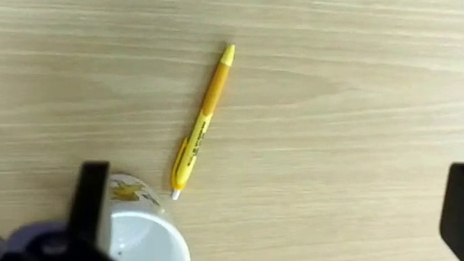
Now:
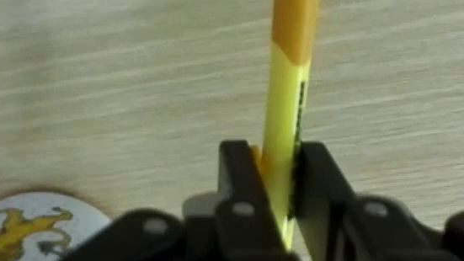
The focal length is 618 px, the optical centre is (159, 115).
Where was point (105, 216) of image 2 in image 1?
[149, 191]
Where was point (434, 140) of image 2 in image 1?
[307, 171]
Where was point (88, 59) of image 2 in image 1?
[160, 112]
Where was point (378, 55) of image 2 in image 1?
[289, 129]
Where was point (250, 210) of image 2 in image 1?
on the gripper
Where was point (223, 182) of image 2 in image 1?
on the gripper
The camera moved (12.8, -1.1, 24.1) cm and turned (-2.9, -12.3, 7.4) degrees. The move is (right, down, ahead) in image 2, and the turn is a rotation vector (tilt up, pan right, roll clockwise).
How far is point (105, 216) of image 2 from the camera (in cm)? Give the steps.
Same point in image 1: (149, 191)
Lens distortion: small
Without the rotation = (149, 191) rotated by (2.9, 12.3, -7.4) degrees = (291, 153)
Parallax in x = 291 − 105 = 186 px
Pixels from centre = 291 − 159 = 132 px
Depth = (focal length × move right − pixels from centre × move ahead) / parallax = (618 × 12.8 − 132 × 24.1) / 186 = (7910.4 − 3181.2) / 186 = 4729.2 / 186 = 25.4 cm
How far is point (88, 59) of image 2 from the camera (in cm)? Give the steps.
Same point in image 1: (160, 112)
Lens distortion: small
Without the rotation = (160, 112) rotated by (2.9, 12.3, -7.4) degrees = (292, 71)
Parallax in x = 292 − 88 = 204 px
Pixels from centre = 292 − 159 = 133 px
Depth = (focal length × move right − pixels from centre × move ahead) / parallax = (618 × 12.8 − 133 × 24.1) / 204 = (7910.4 − 3205.3) / 204 = 4705.1 / 204 = 23.1 cm
